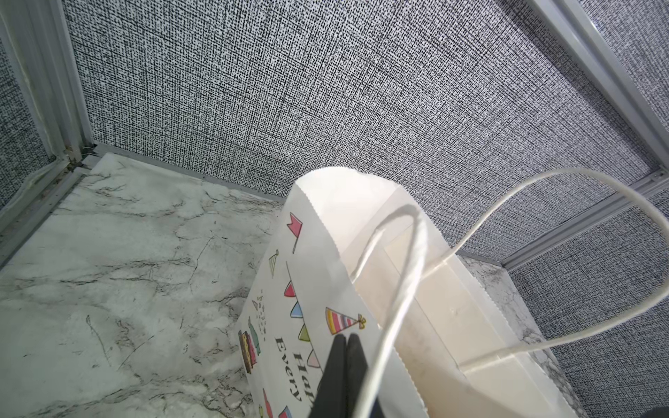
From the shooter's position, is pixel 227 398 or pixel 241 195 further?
pixel 241 195

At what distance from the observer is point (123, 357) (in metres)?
0.25

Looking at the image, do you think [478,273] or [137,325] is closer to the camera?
[137,325]

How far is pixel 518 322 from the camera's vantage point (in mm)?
656

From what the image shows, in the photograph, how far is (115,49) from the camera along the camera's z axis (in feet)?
1.03

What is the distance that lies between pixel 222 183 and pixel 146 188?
0.375 ft

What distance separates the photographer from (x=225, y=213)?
413 millimetres

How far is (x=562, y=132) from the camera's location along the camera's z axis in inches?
19.44

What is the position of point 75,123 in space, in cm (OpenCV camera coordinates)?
(-39.7, -12.6, 34.8)

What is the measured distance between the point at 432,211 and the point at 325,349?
574mm

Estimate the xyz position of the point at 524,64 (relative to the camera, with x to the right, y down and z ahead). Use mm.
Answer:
(312, -237, 392)

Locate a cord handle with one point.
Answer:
(405, 282)

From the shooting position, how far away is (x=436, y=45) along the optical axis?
360 mm

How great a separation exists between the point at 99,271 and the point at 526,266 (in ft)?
3.50

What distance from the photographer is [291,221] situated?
0.15 meters

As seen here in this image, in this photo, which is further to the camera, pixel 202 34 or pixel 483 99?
pixel 483 99

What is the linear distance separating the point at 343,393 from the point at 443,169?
0.54 meters

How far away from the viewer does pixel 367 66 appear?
36.9 cm
